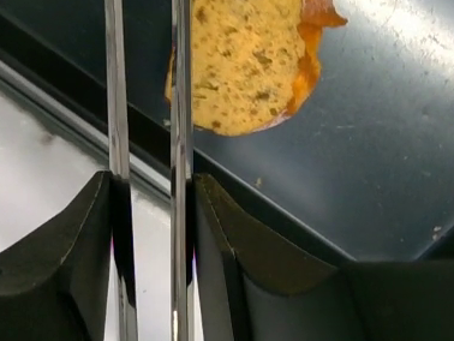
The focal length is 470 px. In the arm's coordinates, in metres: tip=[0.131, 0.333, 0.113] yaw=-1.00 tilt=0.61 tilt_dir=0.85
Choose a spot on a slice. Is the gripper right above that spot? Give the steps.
Slice: at (263, 5)
Going straight down, the gripper lands at: (191, 101)
Gap right in the picture ~ 0.034 m
Gap up in the picture ~ 0.049 m
Picture right, in the arm's axes = (cos(yaw), sin(yaw)) = (cos(-1.00), sin(-1.00)) = (0.540, -0.841)
Picture up, in the arm's axes = (-sin(yaw), cos(yaw)) = (0.841, 0.540)
Move = gap right * picture right + gap up * picture up = 0.034 * (0.540, -0.841) + 0.049 * (0.841, 0.540) = (0.060, -0.002) m
Target = tip + move = (0.131, 0.333) + (0.060, -0.002) = (0.191, 0.331) m
Length of the move = sqrt(0.060**2 + (-0.002)**2) = 0.060 m
Lined up (within 0.02 m)? 0.060 >= 0.02, so no
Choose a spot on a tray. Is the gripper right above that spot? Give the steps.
Tray: at (405, 157)
Going straight down, the gripper lands at: (191, 101)
Gap right in the picture ~ 0.118 m
Gap up in the picture ~ -0.034 m
Picture right, in the arm's axes = (cos(yaw), sin(yaw)) = (cos(-1.00), sin(-1.00)) = (0.540, -0.841)
Picture up, in the arm's axes = (-sin(yaw), cos(yaw)) = (0.841, 0.540)
Move = gap right * picture right + gap up * picture up = 0.118 * (0.540, -0.841) + (-0.034) * (0.841, 0.540) = (0.035, -0.118) m
Target = tip + move = (0.131, 0.333) + (0.035, -0.118) = (0.166, 0.215) m
Length of the move = sqrt(0.035**2 + (-0.118)**2) = 0.123 m
Lined up (within 0.02 m)? 0.123 >= 0.02, so no
